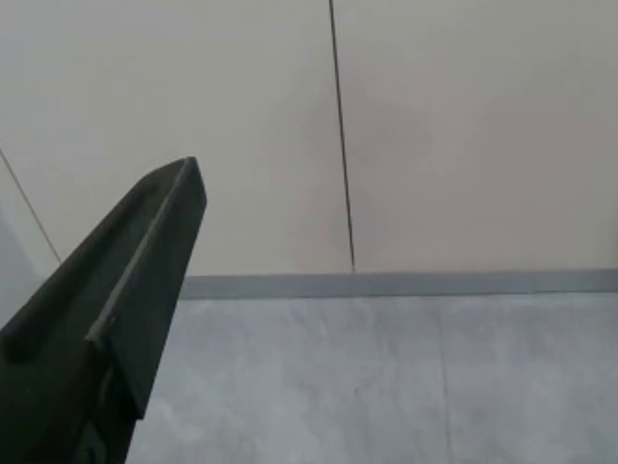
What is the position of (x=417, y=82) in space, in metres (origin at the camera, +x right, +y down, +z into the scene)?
(0.121, -0.164, 0.642)

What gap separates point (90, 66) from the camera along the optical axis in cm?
65.6

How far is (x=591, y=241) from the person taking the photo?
31.09 inches

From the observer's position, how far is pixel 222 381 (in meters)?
0.909

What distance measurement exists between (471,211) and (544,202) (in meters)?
0.095

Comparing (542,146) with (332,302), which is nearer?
(542,146)

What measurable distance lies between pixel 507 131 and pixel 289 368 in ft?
1.549

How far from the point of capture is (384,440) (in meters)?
0.815

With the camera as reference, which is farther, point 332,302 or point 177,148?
point 332,302

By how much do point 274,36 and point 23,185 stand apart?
0.377 m

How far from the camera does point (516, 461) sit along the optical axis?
77.0 centimetres

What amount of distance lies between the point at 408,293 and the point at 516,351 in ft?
0.623

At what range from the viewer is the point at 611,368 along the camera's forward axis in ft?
2.746

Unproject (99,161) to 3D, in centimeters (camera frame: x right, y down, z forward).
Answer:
(-24.4, -8.6, 74.6)

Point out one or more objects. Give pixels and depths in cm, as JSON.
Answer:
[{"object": "grey tiled floor", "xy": [425, 381], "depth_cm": 86.9}, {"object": "closed cabinet doors", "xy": [332, 45], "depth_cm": 61.9}]

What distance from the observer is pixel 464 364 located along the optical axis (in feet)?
2.880

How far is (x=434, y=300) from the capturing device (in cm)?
95.6

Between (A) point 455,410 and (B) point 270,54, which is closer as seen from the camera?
(B) point 270,54
